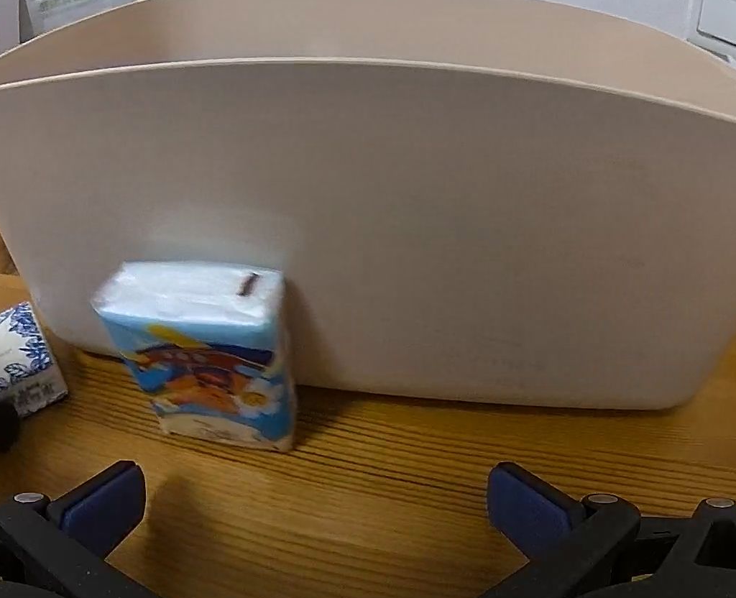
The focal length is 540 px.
Depth-wise, which is further back, the colourful tissue pack seen at x=213, y=355 or the surface at x=325, y=489? Tell me briefly.
Answer: Farther: the surface at x=325, y=489
Which is the closer of the two, the bin seen at x=400, y=233 or the surface at x=288, y=309? Tell me briefly.
Answer: Closer: the bin seen at x=400, y=233
What depth would a depth sensor at the camera report for the surface at x=191, y=444? Tell me briefly.
Answer: 6.6 inches or so.
Next: the surface at x=316, y=161 or the surface at x=393, y=47, which is closer to the camera? Tell me briefly.
Answer: The surface at x=316, y=161, by the look of it.
Hey, which is nearer the camera, the surface at x=636, y=176 or the surface at x=555, y=397? Tell me briefly.
Answer: The surface at x=636, y=176 is in front.
Distance from the colourful tissue pack seen at x=213, y=355 to the bin seen at x=400, y=233? Tell me briefly.
Answer: It comes to 2.2 inches.
